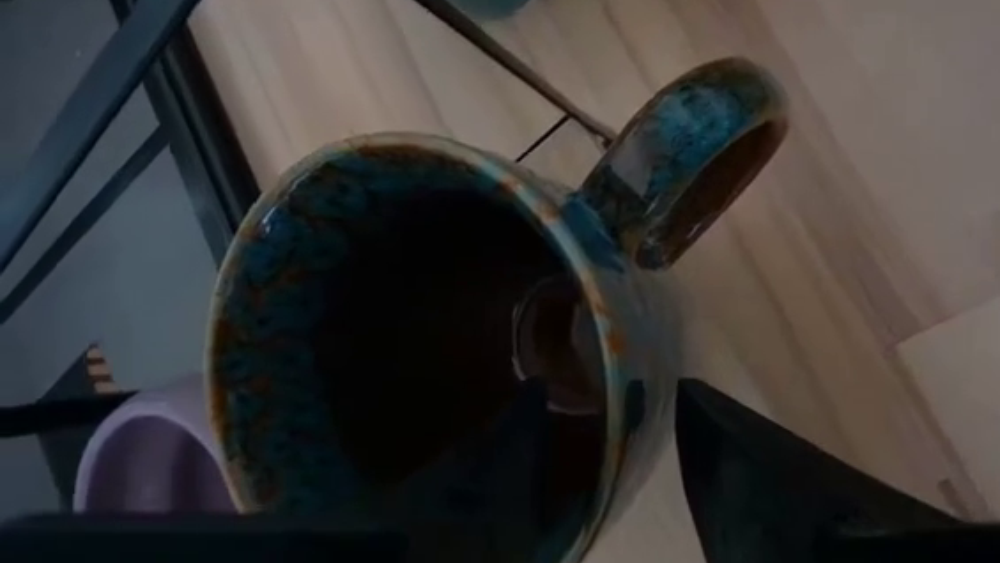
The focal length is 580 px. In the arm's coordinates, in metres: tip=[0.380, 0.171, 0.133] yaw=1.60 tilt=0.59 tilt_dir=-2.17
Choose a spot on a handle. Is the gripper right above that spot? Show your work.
Handle: at (698, 142)
Spot straight below the gripper: (761, 353)
Gap right in the picture ≈ 0.016 m, ignoring height (the point only appears left of the landing spot because of the viewpoint)
Gap up in the picture ≈ 0.047 m
Picture right, in the arm's axes = (cos(yaw), sin(yaw)) = (cos(1.60), sin(1.60)) = (-0.029, 1.000)
Picture up, in the arm's axes = (-sin(yaw), cos(yaw)) = (-1.000, -0.029)
Move = gap right · picture right + gap up · picture up = 0.016 · (-0.029, 1.000) + 0.047 · (-1.000, -0.029) = (-0.047, 0.015) m
Target = tip + move = (0.380, 0.171) + (-0.047, 0.015) = (0.333, 0.186) m
Length of the move = √((-0.047)² + 0.015²) = 0.049 m
Lined up (within 0.02 m)? 0.049 ≥ 0.02, so no
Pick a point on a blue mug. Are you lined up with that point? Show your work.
Blue mug: at (620, 225)
Spot straight below the gripper: (761, 353)
Gap right in the picture ≈ 0.001 m
Gap up in the picture ≈ 0.034 m
Picture right, in the arm's axes = (cos(yaw), sin(yaw)) = (cos(1.60), sin(1.60)) = (-0.029, 1.000)
Picture up, in the arm's axes = (-sin(yaw), cos(yaw)) = (-1.000, -0.029)
Move = gap right · picture right + gap up · picture up = 0.001 · (-0.029, 1.000) + 0.034 · (-1.000, -0.029) = (-0.034, 0.000) m
Target = tip + move = (0.380, 0.171) + (-0.034, 0.000) = (0.346, 0.171) m
Length of the move = √((-0.034)² + 0.000²) = 0.034 m
Lined up (within 0.02 m)? 0.034 ≥ 0.02, so no
